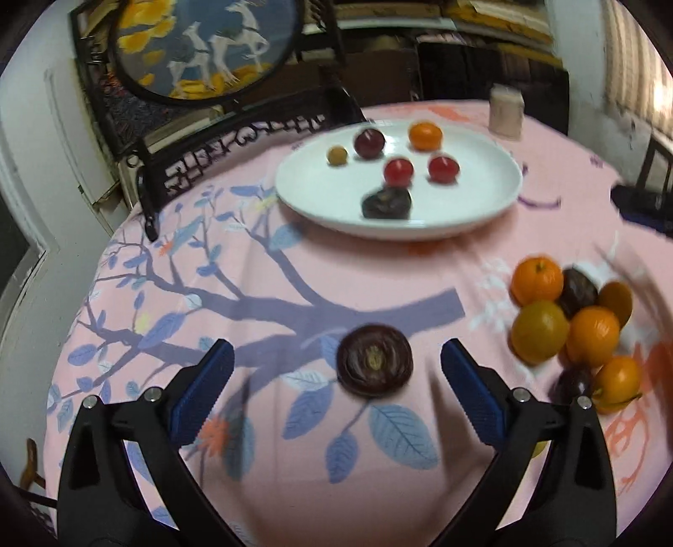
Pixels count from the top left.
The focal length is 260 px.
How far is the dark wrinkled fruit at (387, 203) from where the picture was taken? 0.192 m
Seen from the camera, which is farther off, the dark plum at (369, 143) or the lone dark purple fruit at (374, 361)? the dark plum
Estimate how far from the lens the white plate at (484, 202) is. 0.209 m
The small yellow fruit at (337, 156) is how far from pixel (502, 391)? 0.292 m
